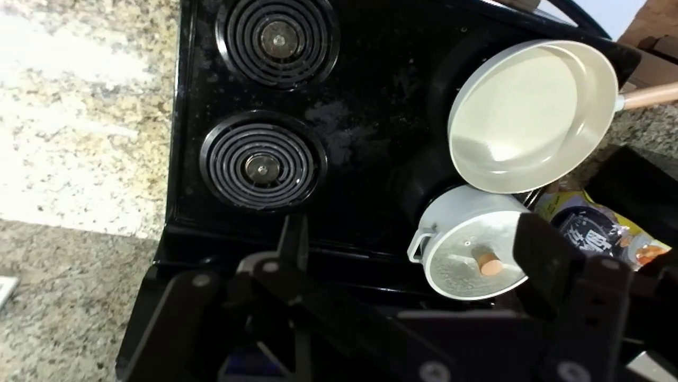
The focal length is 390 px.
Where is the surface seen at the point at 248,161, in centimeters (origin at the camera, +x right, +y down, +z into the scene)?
(-17.1, -5.5, 71.2)

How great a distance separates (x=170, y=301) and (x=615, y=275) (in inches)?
4.87

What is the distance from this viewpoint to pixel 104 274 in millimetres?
759

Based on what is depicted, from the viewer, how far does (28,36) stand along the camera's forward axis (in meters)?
0.60

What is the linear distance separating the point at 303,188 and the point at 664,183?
2.375ft

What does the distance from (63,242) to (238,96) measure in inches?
19.33

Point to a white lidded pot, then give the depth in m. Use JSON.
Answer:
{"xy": [466, 265], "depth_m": 0.788}

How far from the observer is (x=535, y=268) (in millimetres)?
146

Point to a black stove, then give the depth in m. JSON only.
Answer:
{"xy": [370, 132], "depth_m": 0.717}

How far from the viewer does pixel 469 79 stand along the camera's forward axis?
0.66 m

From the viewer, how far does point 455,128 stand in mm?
705

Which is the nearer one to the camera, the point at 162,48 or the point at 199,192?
the point at 162,48

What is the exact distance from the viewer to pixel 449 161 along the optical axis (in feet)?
2.56

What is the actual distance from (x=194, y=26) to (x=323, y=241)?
0.49 meters

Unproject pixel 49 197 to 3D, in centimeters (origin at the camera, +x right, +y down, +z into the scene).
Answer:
(-57.9, 1.2, 77.0)

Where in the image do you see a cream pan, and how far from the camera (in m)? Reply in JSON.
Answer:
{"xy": [529, 112], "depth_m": 0.723}

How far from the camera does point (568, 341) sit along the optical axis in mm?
79

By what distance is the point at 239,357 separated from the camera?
0.65 metres

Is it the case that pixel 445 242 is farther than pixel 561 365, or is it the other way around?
pixel 445 242

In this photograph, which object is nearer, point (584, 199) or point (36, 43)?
point (36, 43)
